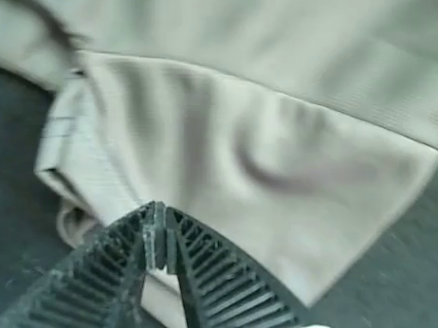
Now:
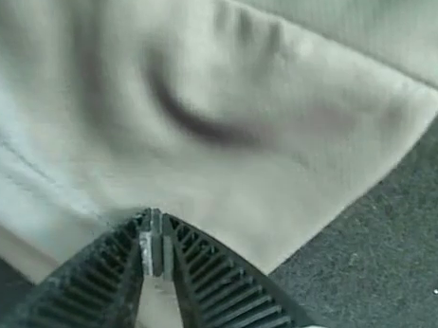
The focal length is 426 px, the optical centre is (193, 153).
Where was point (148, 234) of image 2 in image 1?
moved
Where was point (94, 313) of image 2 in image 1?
on the gripper
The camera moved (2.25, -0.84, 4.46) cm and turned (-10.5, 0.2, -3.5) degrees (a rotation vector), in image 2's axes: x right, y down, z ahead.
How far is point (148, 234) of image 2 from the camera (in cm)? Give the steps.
In image 1: it moved, so can't triangulate
Estimated depth ~ 12.0 cm
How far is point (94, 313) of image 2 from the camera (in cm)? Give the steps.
In image 1: it moves with the camera, so can't triangulate
Estimated depth ~ 8.9 cm
